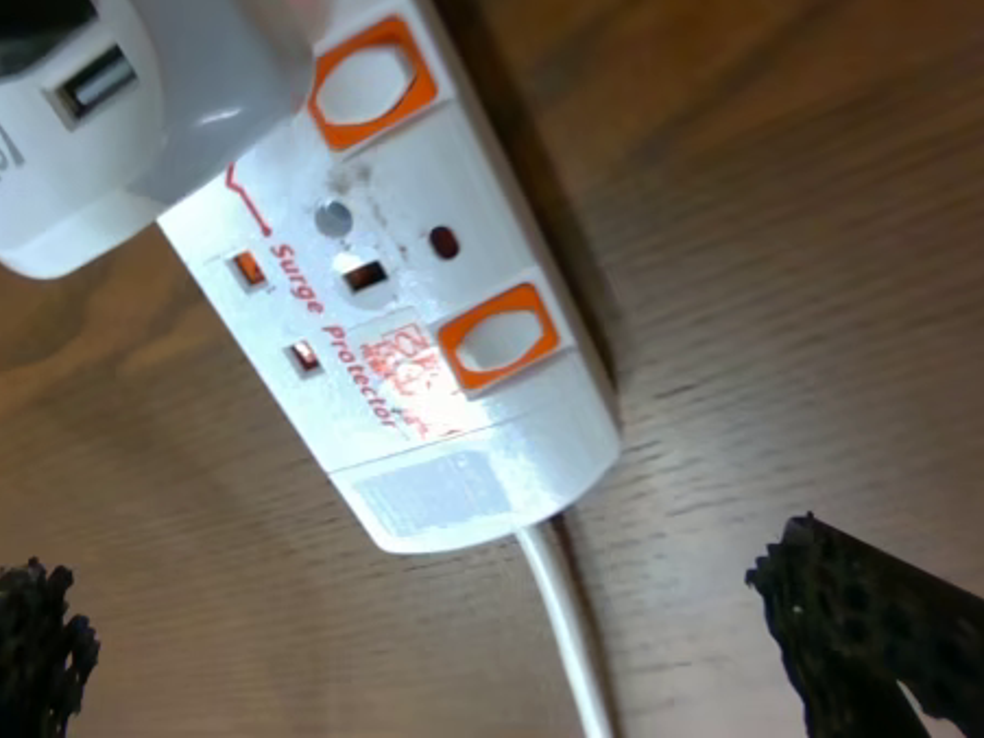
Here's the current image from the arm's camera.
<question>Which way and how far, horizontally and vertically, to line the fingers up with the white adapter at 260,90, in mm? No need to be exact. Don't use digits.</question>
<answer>left: eighteen millimetres; up: sixty-two millimetres</answer>
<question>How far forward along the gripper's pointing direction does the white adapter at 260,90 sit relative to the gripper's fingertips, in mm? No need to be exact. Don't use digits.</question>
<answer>thirty-five millimetres</answer>
